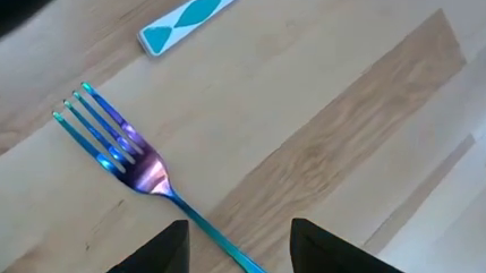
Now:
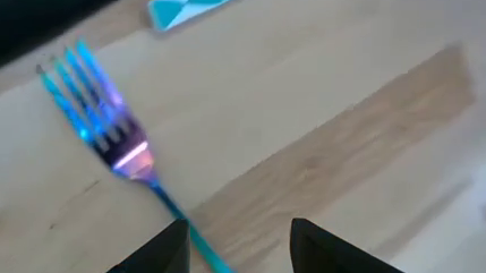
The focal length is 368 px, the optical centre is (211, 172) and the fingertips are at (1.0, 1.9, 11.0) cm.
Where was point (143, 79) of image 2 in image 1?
[146, 102]
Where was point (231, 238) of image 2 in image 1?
[250, 232]
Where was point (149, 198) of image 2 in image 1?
[170, 208]
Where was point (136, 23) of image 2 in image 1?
[132, 53]
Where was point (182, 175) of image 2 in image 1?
[196, 183]
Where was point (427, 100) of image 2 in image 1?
[420, 68]
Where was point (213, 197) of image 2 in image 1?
[227, 198]
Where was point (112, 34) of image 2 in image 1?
[113, 68]
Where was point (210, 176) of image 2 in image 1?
[221, 179]
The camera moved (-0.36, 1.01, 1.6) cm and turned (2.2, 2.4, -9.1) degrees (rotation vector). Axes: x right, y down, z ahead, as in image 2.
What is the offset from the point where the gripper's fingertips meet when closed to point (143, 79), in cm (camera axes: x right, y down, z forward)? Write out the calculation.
Same point in image 1: (146, 102)
Lens distortion: small
Corrected for the turn = (146, 102) rotated by (-2.2, -2.4, 9.1) degrees = (141, 105)
Shift in y = 105 - 79 = 26 px
Pixels from centre = 105 - 172 = -67 px
Depth = (focal length · move down - pixels from centre · move ahead) / shift = (368 · 1.01 - (-67) · 1.6) / 26 = (371.68 - (-107.2)) / 26 = 478.88 / 26 = 18.4 cm
Right of the camera = (x - centre x) · depth / focal length = (143 - 211) · 18.4 / 368 = -3.4 cm
Down from the camera = (y - centre y) · depth / focal length = (79 - 172) · 18.4 / 368 = -4.6 cm
From the fingertips = (right, down, depth) - fingertips = (-3.4, -4.6, 18.4) - (1.0, 1.9, 11.0) = (-4.4, -6.5, 7.4) cm
Would closing now pinch that exact spot? no
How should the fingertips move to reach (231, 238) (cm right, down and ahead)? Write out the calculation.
Same point in image 1: (250, 232)
Lens distortion: small, but the parallax is too slight for a reliable depth
Estimated depth ≈ 20.7 cm
Right of the camera = (x - centre x) · depth / focal length = (231 - 211) · 20.7 / 368 = 1.1 cm
Down from the camera = (y - centre y) · depth / focal length = (238 - 172) · 20.7 / 368 = 3.7 cm
From the fingertips = (right, down, depth) - fingertips = (1.1, 3.7, 20.7) - (1.0, 1.9, 11.0) = (0.1, 1.8, 9.7) cm
Would closing now pinch that exact spot? no
